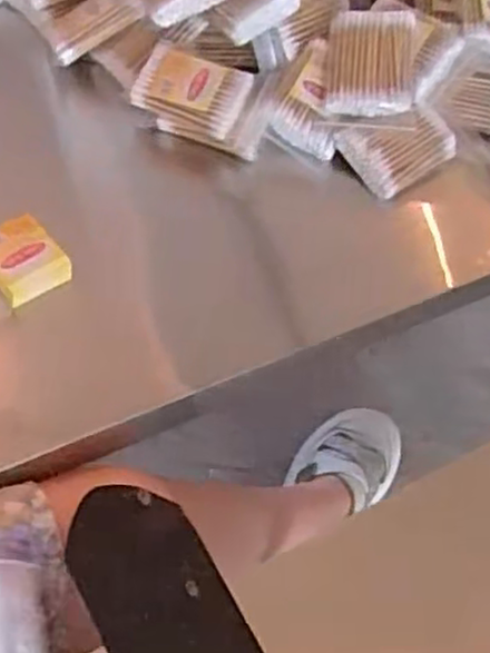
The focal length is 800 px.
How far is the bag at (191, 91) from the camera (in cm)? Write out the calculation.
Edge pixels: (142, 67), (241, 111)
Real span ≈ 7.3 cm
Span in the image = sqrt((241 - 142)^2 + (111 - 67)^2) = 108 px
Depth = focal length * real span / span in the image = 800 * 7.3 / 108 = 54.1 cm
